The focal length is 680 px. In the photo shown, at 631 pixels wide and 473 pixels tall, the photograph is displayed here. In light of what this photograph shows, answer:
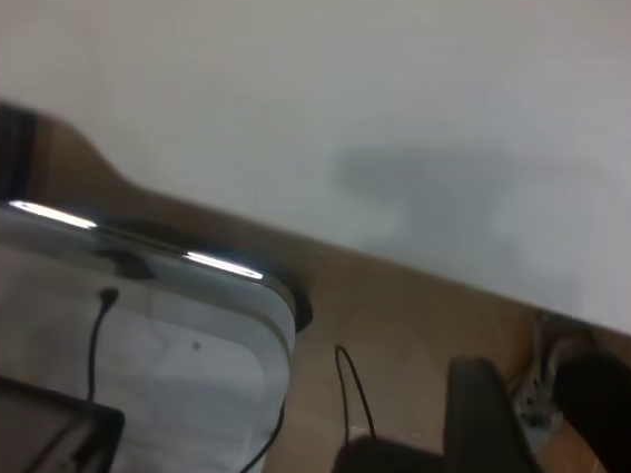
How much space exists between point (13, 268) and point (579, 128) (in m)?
0.604

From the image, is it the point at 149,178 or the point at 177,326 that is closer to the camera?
the point at 149,178

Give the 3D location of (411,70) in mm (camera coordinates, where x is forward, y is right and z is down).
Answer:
(388, 55, -95)

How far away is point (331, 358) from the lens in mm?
1325

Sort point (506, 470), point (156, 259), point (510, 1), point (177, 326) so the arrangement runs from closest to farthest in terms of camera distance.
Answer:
point (506, 470) < point (510, 1) < point (177, 326) < point (156, 259)

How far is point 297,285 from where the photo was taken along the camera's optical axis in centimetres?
130.0

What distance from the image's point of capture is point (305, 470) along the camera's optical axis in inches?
53.46

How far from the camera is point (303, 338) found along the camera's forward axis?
1320 mm

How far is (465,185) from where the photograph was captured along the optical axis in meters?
0.395

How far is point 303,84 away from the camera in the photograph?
1.277 ft

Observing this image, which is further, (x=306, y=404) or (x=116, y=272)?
(x=306, y=404)

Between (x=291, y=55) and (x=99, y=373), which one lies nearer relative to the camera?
(x=291, y=55)

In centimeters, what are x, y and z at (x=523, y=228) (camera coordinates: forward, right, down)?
(39.8, 12.2, -0.5)

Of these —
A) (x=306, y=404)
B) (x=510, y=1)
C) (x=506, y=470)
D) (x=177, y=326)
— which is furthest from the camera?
(x=306, y=404)

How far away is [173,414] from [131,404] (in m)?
0.047

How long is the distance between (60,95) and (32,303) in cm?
41.8

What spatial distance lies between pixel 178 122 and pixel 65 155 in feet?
3.249

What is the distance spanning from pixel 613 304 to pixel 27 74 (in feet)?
1.200

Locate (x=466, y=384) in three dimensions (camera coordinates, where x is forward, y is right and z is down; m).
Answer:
(0.112, 0.025, 0.024)

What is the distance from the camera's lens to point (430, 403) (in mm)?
1337

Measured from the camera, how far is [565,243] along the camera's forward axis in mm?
399

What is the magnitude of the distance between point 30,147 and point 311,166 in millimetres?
1051

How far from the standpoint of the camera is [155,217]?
1.306 m
